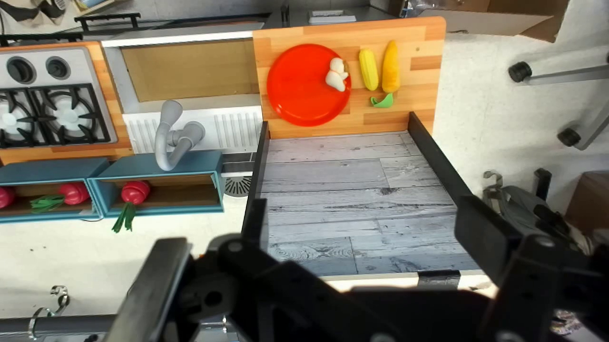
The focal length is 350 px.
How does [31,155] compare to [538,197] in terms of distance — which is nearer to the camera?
[31,155]

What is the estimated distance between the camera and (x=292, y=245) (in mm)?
493

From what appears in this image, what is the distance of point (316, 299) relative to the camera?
8.3 cm

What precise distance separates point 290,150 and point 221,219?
860 millimetres

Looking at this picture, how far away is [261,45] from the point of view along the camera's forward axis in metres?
0.71

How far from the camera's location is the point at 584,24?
116.4 cm

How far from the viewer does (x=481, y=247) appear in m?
0.14

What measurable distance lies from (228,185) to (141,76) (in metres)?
0.36

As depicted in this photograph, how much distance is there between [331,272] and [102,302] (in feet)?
5.92

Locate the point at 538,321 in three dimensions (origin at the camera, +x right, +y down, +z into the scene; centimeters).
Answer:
(4.9, 3.2, 7.4)

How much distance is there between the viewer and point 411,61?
720mm

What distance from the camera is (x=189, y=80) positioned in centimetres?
86.0

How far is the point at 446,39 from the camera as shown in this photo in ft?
3.93

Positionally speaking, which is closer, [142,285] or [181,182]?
[142,285]

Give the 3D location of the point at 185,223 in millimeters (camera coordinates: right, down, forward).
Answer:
(-517, 231, 1527)

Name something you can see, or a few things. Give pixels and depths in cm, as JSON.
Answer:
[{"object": "faucet", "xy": [162, 143], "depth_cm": 59.2}, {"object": "stove", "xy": [66, 113], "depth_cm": 79.9}]

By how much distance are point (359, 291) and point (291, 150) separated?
65.7 centimetres

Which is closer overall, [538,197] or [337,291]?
[337,291]
